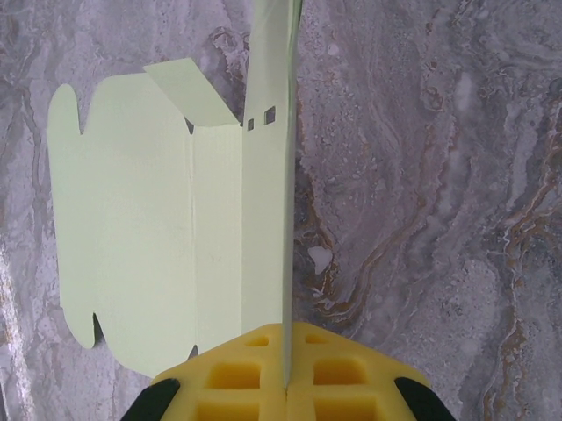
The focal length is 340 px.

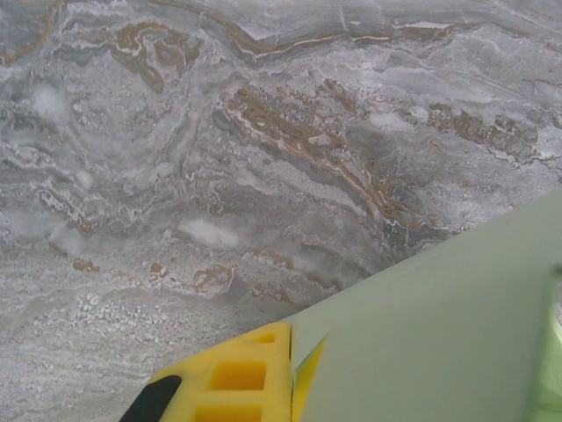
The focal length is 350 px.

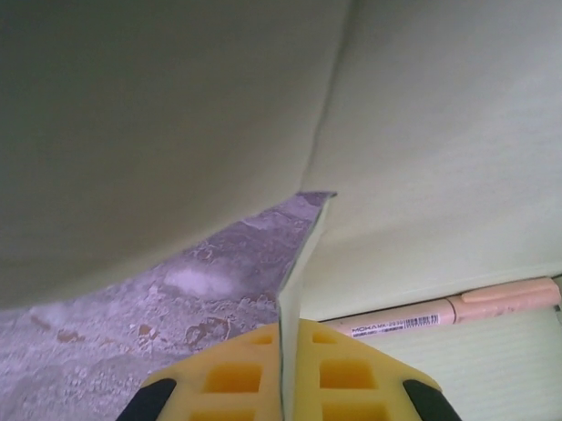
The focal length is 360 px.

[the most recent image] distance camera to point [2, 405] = 156 millimeters
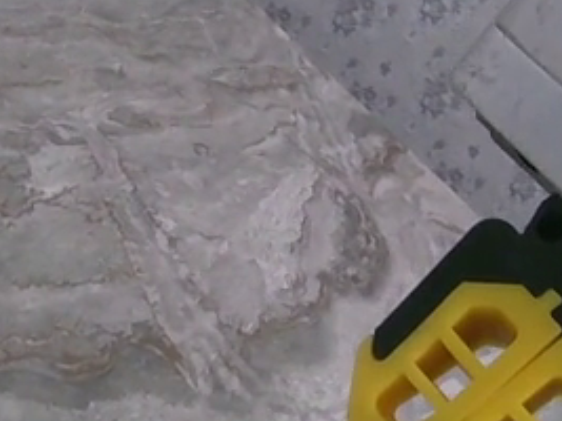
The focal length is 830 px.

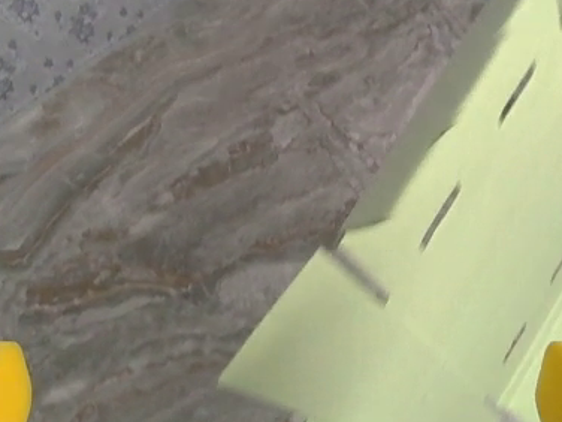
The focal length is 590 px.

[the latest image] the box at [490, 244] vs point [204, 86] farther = point [204, 86]
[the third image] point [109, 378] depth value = 165 millimeters
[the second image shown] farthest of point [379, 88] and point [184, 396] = point [379, 88]
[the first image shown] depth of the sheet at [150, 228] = 259 millimeters
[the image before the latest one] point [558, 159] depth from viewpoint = 101 millimeters
